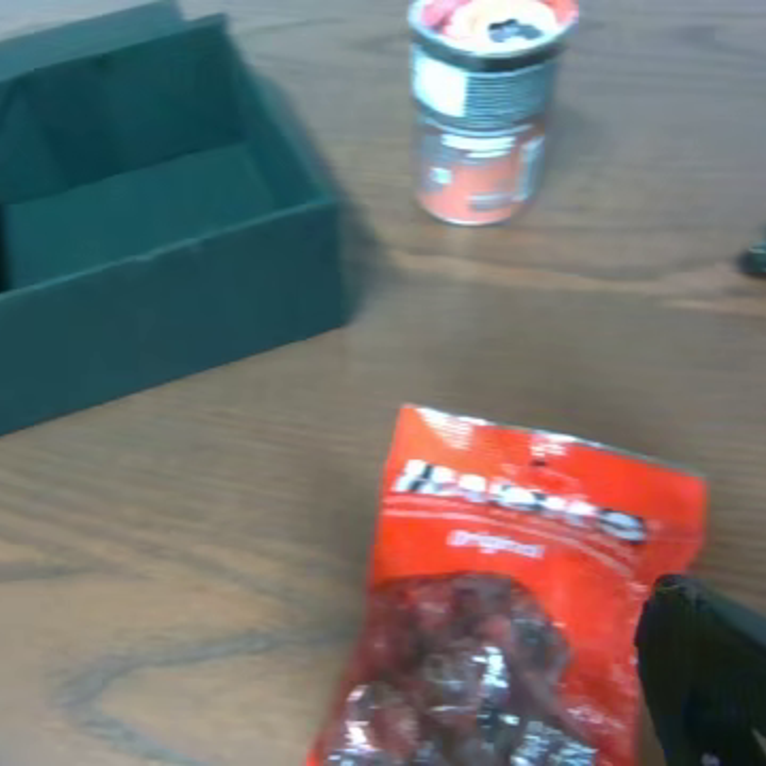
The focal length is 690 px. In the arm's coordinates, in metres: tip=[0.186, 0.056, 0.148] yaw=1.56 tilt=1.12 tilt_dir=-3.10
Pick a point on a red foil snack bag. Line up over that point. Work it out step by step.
Red foil snack bag: at (535, 522)
Where the gripper would land: below the image
Gap right in the image ≈ 0.065 m
Gap up in the image ≈ 0.080 m
Image right, in the arm's axes = (cos(yaw), sin(yaw)) = (cos(1.56), sin(1.56)) = (0.011, 1.000)
Image up, in the arm's axes = (-sin(yaw), cos(yaw)) = (-1.000, 0.011)
Move = gap right × image right + gap up × image up = 0.065 × (0.011, 1.000) + 0.080 × (-1.000, 0.011) = (-0.079, 0.066) m
Target = tip + move = (0.186, 0.056) + (-0.079, 0.066) = (0.107, 0.122) m
Distance to move = √((-0.079)² + 0.066²) = 0.103 m
Already lined up (within 0.02 m)? 0.103 ≥ 0.02, so no
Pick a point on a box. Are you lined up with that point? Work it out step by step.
Box: at (105, 224)
Where the gripper would land: below the image
Gap right in the image ≈ -0.134 m
Gap up in the image ≈ 0.294 m
Image right, in the arm's axes = (cos(yaw), sin(yaw)) = (cos(1.56), sin(1.56)) = (0.011, 1.000)
Image up, in the arm's axes = (-sin(yaw), cos(yaw)) = (-1.000, 0.011)
Move = gap right × image right + gap up × image up = -0.134 × (0.011, 1.000) + 0.294 × (-1.000, 0.011) = (-0.295, -0.131) m
Target = tip + move = (0.186, 0.056) + (-0.295, -0.131) = (-0.109, -0.075) m
Distance to move = √((-0.295)² + (-0.131)²) = 0.323 m
Lined up (within 0.02 m)? 0.323 ≥ 0.02, so no
